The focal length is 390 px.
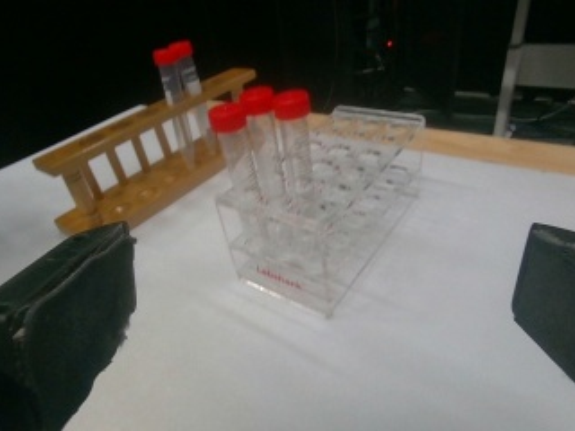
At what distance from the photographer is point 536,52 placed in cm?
140.0

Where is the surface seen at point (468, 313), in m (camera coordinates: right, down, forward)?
(0.110, 0.060, 0.238)

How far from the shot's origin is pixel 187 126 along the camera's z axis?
1.302 ft

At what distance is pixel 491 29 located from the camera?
1.85 metres

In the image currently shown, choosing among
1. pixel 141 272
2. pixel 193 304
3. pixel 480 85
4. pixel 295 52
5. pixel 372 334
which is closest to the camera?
pixel 372 334

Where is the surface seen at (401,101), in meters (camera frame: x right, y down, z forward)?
(0.618, -0.619, 2.120)

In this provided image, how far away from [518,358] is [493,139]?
309 millimetres

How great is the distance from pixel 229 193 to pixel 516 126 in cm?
182.4

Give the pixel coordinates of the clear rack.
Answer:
(326, 234)

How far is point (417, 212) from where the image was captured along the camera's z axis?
0.32m

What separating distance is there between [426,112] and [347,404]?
2.00m

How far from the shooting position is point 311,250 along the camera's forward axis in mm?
223

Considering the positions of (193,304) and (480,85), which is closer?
(193,304)

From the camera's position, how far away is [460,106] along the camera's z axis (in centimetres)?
198.4

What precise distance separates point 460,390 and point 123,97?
1406 mm

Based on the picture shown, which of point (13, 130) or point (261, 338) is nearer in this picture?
point (261, 338)

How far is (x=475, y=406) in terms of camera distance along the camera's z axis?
193mm

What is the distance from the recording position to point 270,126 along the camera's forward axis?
237 millimetres
